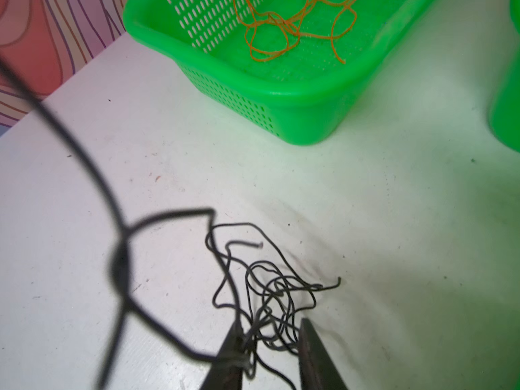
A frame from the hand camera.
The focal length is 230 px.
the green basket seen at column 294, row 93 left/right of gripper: right
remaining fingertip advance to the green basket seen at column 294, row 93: 3.4 inches
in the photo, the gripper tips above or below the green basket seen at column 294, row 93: below
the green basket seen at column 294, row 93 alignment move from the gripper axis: 0.7 inches to the right; 3.2 inches up
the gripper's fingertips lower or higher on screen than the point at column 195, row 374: higher
